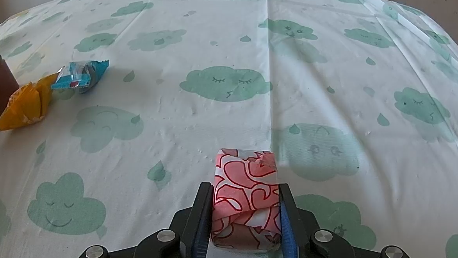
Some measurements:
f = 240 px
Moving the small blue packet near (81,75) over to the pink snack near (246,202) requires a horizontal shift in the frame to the right.
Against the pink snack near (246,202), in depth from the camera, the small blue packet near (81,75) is farther.
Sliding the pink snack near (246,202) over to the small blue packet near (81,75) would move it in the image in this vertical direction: up.
